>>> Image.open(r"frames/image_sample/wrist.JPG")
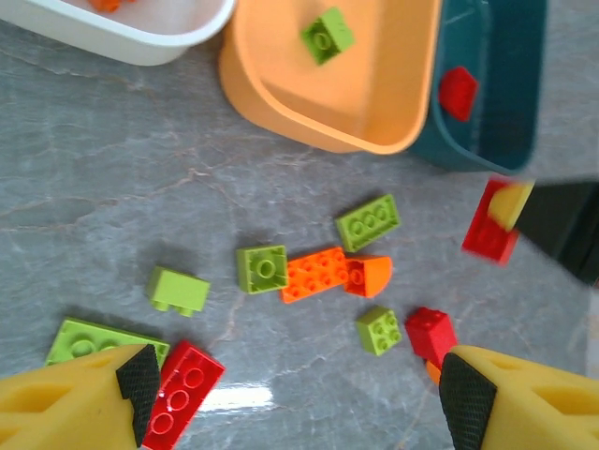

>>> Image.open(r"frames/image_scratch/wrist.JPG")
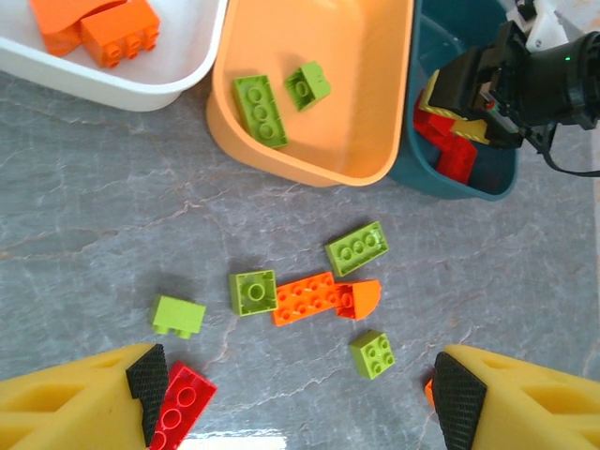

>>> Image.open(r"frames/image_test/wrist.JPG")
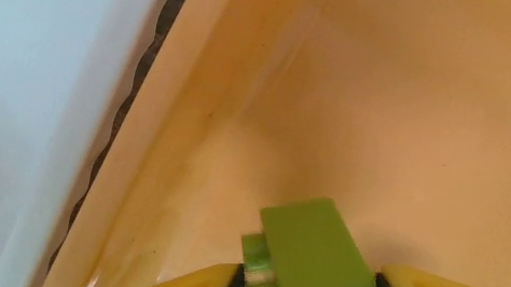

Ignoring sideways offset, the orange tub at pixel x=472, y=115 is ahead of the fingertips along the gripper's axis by 0.06 m.
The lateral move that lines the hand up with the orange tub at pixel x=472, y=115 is 0.05 m to the right.
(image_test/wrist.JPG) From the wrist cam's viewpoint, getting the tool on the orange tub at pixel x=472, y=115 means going up.
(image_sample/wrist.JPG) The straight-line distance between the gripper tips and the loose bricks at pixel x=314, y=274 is 0.21 m.
